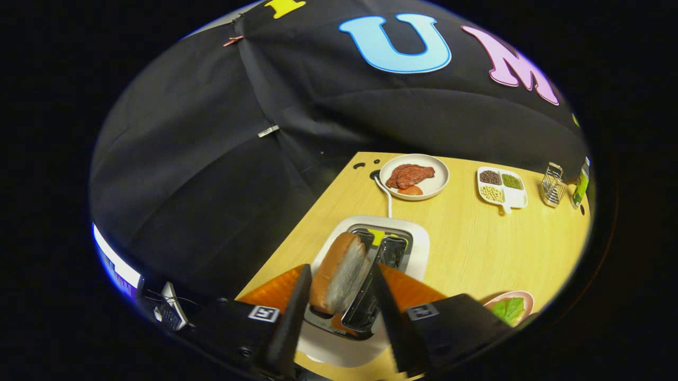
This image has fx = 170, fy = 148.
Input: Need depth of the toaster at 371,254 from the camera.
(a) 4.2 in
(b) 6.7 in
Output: (b) 6.7 in
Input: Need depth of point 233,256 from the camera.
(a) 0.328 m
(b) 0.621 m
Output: (b) 0.621 m
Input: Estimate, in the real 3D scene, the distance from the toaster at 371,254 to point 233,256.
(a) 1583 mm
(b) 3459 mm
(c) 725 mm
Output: (c) 725 mm
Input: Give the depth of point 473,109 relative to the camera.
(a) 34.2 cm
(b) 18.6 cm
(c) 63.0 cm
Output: (a) 34.2 cm
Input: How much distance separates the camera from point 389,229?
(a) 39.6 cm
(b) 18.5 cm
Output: (b) 18.5 cm
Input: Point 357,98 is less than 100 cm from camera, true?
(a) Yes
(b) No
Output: (a) Yes
